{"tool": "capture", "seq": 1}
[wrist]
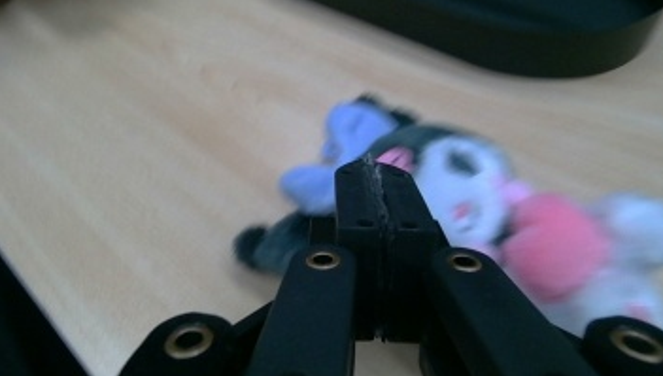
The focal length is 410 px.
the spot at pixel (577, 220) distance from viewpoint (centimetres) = 11
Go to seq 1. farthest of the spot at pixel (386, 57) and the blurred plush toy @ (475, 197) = spot at pixel (386, 57)
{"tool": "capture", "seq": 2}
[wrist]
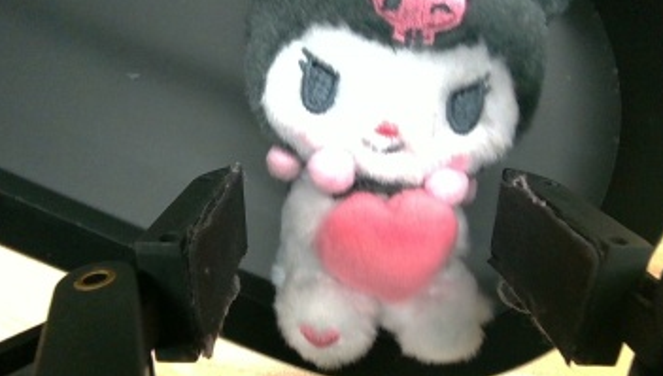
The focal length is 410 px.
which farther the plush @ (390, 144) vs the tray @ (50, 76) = tray
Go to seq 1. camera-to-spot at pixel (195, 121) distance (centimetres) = 22
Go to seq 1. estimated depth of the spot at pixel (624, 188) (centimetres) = 17
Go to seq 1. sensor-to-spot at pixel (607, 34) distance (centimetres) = 20
